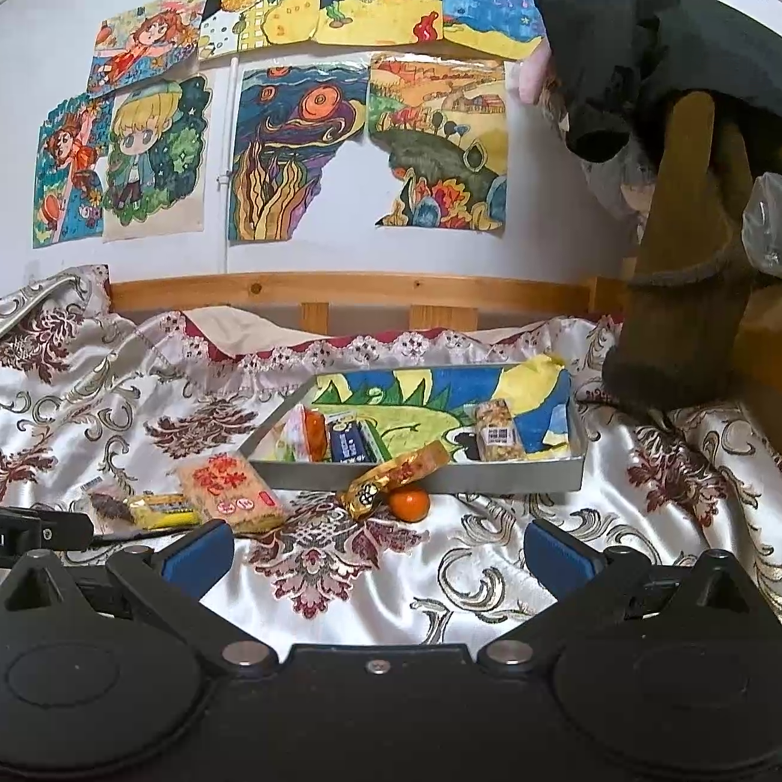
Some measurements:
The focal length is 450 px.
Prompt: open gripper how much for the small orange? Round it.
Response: about 3 cm

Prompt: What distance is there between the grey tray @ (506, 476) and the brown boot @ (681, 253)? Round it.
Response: about 27 cm

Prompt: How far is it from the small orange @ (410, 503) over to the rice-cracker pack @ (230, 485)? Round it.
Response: about 16 cm

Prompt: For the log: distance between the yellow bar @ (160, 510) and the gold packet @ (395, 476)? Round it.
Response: about 21 cm

